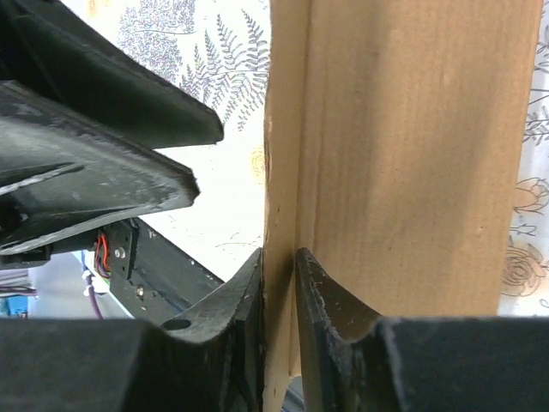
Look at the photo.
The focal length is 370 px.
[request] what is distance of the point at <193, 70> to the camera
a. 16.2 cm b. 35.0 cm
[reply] b.
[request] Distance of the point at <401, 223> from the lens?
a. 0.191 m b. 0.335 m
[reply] a.
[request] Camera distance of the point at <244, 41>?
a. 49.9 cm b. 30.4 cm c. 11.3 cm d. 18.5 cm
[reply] b.
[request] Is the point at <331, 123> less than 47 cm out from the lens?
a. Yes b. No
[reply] a.
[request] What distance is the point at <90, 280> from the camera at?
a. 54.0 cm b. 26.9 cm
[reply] a.
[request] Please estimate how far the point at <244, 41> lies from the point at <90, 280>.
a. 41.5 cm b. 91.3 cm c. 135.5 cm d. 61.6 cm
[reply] a.
